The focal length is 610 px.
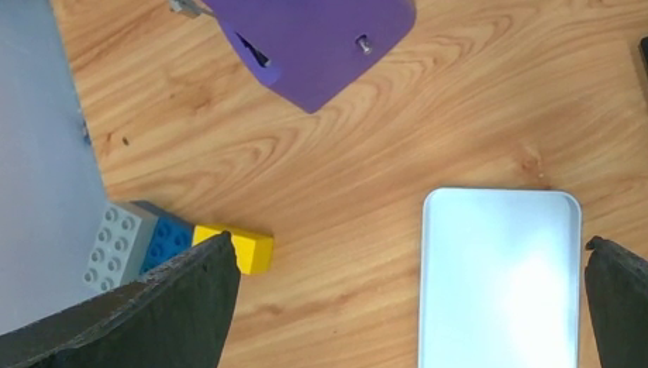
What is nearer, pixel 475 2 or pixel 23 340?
pixel 23 340

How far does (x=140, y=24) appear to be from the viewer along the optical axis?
50.7cm

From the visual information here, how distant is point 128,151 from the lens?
1.673 feet

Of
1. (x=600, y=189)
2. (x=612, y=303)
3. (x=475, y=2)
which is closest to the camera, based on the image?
(x=612, y=303)

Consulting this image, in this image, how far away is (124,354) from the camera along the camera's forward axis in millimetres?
96

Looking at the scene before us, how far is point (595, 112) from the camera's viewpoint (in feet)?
1.176

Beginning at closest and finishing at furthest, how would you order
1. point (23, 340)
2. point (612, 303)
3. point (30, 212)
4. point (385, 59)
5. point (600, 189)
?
point (23, 340) < point (612, 303) < point (600, 189) < point (385, 59) < point (30, 212)

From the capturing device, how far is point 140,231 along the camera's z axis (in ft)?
1.501

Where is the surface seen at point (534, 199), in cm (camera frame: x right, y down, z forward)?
(13.2, 1.0, 37.0)

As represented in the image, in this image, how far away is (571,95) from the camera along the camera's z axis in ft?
1.197

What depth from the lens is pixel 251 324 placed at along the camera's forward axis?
0.461 m

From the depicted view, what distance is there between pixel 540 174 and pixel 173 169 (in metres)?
0.277

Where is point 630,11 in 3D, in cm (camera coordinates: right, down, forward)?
(18.8, -10.6, 35.0)

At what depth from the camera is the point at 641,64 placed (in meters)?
0.347

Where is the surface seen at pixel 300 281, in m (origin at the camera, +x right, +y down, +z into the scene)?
(-0.015, 0.069, 0.444)

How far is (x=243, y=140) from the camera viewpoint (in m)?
0.466

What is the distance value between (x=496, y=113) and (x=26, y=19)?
415 millimetres

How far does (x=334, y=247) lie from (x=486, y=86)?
15.3 centimetres

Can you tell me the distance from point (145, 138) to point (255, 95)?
10.2cm

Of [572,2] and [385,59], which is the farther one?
[385,59]

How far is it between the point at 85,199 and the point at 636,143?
434 mm

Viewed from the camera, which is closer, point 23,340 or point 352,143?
point 23,340

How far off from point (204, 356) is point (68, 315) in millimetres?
36
